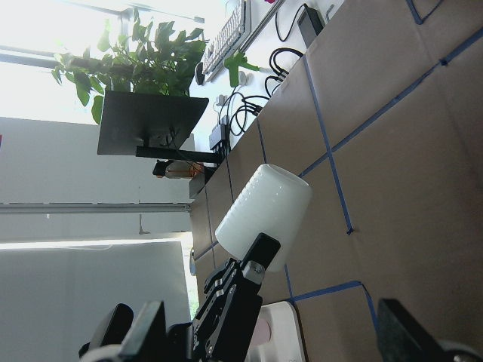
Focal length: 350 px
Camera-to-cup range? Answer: 31.6 cm
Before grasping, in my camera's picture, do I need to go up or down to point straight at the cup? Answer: up
